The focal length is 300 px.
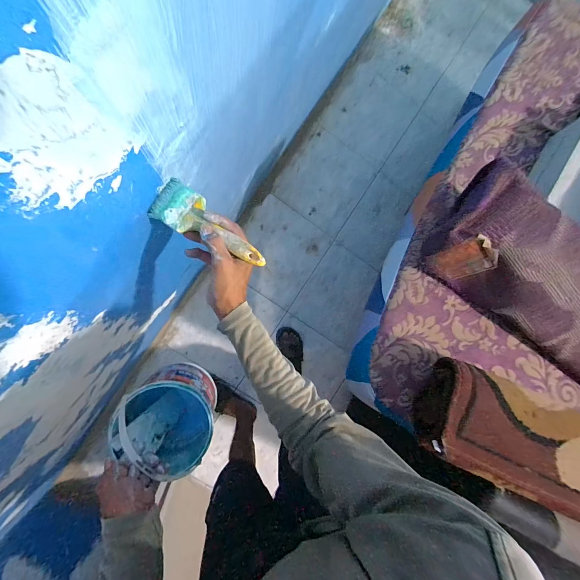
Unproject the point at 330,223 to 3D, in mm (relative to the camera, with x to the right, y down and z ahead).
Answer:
(193, -314, 1398)

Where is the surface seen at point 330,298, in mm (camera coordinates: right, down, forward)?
(187, 41, 1357)

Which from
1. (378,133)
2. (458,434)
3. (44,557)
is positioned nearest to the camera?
(458,434)

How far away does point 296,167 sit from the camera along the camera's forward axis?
1378 mm

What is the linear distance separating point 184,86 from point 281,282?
105.9cm

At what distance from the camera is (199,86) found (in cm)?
34.9

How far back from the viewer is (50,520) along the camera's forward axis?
1.000 metres

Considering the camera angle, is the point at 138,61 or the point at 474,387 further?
the point at 474,387

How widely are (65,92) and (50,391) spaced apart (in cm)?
53.1

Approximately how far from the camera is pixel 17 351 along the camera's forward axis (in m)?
0.348

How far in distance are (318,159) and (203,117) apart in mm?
1117

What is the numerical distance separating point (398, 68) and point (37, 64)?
5.878 feet

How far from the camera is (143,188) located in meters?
0.378

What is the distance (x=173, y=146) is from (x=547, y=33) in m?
1.075

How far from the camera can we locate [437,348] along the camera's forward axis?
66.2 centimetres

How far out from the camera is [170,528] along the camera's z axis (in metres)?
1.050

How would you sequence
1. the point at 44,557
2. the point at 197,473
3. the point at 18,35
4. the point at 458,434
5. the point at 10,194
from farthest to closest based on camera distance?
the point at 197,473 > the point at 44,557 > the point at 458,434 > the point at 10,194 > the point at 18,35

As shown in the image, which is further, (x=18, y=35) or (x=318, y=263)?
(x=318, y=263)

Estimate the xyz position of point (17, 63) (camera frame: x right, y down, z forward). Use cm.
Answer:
(-15.0, -12.5, 16.3)

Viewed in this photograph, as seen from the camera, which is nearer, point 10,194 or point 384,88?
point 10,194

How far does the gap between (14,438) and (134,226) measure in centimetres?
45.2

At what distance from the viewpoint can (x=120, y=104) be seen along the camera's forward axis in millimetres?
255

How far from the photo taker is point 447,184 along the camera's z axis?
75.9cm
